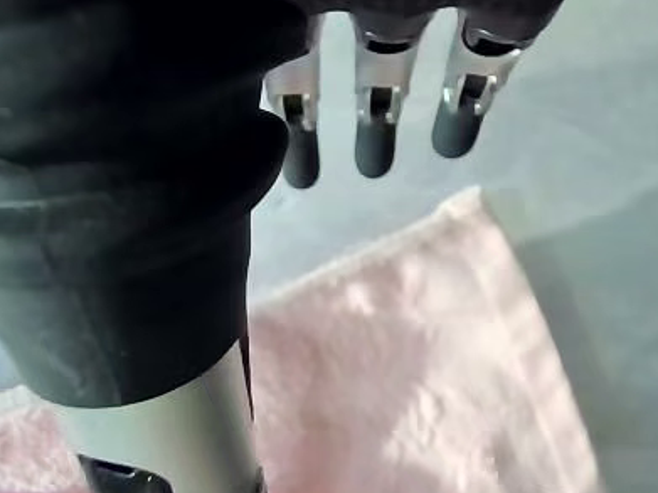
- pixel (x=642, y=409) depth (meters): 0.301
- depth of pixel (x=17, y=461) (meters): 0.262
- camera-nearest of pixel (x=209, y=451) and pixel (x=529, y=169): pixel (x=209, y=451)
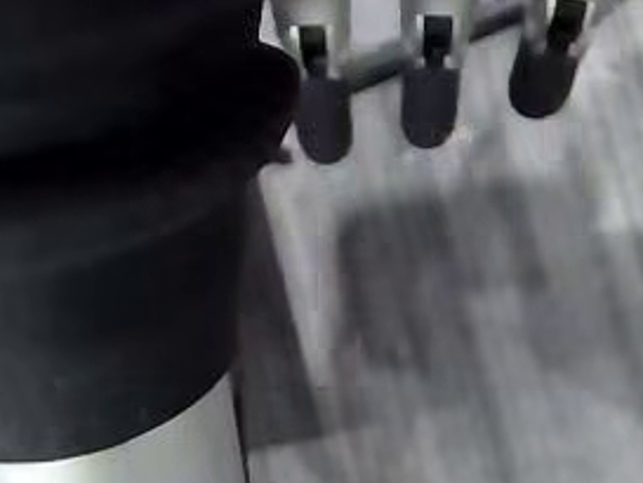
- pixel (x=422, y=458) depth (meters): 0.653
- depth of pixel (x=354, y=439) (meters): 0.690
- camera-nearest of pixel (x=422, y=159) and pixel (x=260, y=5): pixel (x=260, y=5)
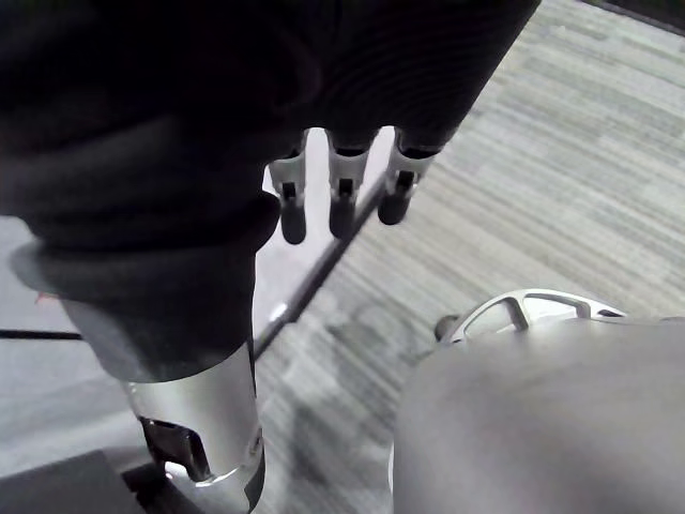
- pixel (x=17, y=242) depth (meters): 0.243
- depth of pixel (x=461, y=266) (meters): 0.579
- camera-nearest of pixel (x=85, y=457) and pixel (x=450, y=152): pixel (x=85, y=457)
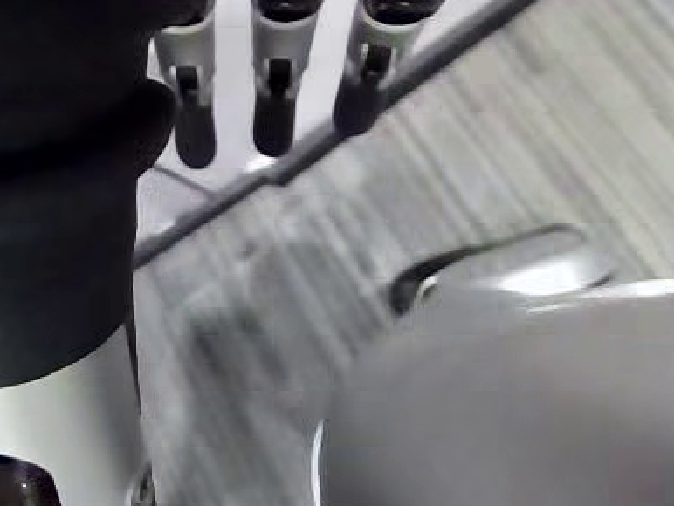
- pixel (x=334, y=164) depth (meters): 0.645
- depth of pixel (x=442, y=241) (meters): 0.612
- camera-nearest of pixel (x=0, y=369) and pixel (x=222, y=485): pixel (x=0, y=369)
